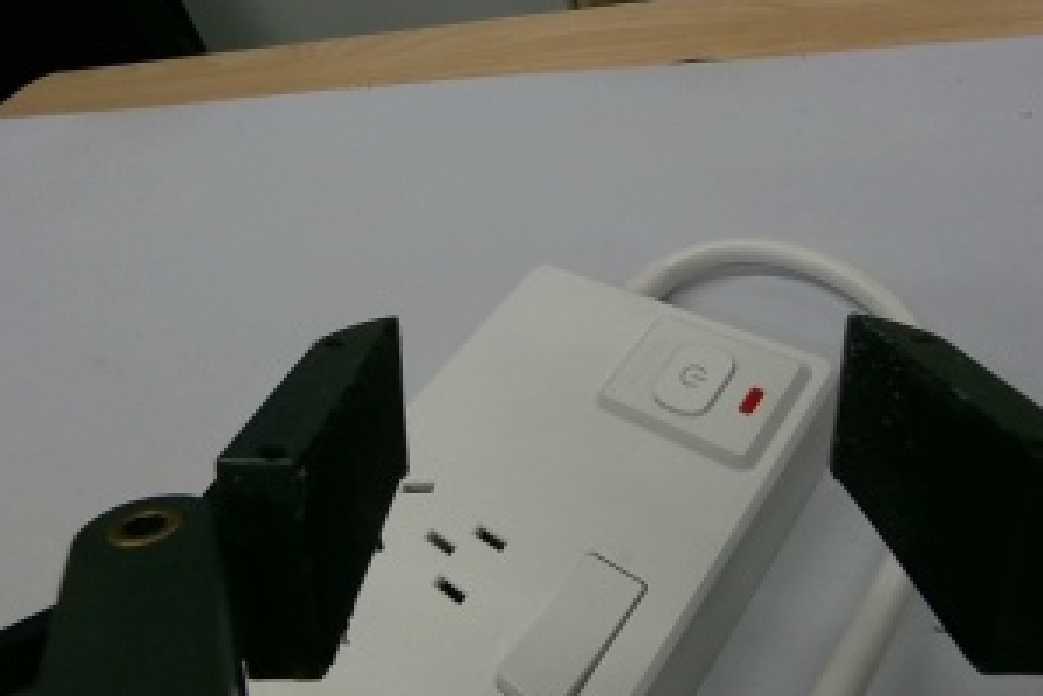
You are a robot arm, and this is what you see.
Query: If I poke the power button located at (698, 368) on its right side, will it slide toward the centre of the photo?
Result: yes
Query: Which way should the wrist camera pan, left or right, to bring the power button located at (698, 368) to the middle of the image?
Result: right
